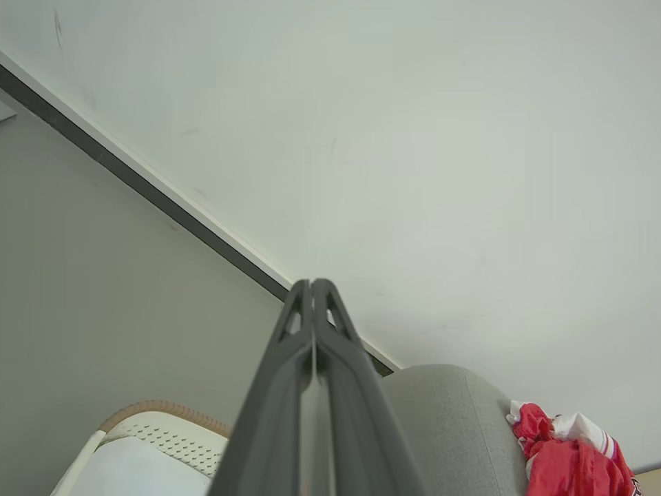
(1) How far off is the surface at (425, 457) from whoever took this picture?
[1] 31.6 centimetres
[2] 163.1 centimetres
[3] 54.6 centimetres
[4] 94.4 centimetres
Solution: 3
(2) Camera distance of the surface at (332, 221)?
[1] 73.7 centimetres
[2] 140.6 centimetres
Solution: 1
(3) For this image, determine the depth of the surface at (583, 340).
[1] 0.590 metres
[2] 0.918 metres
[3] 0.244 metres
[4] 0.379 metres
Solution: 2
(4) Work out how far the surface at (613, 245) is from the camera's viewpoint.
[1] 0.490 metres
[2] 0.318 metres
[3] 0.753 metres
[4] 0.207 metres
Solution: 3
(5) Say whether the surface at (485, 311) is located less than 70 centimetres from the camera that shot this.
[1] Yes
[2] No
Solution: 2
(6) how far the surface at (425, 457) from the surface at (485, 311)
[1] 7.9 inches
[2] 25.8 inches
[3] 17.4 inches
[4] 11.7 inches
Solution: 3
